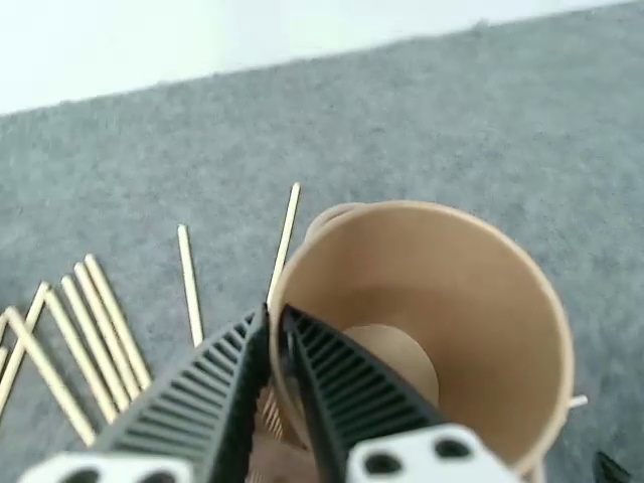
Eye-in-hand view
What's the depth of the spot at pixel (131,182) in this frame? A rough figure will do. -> The spot at pixel (131,182) sits about 0.25 metres away.
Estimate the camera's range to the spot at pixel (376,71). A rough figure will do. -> Maybe 0.30 metres.
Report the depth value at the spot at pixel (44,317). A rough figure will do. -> 0.23 metres or so.
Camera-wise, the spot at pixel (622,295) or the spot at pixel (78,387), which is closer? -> Looks like the spot at pixel (78,387).
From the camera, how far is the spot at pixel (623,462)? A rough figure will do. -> 0.26 metres or so.
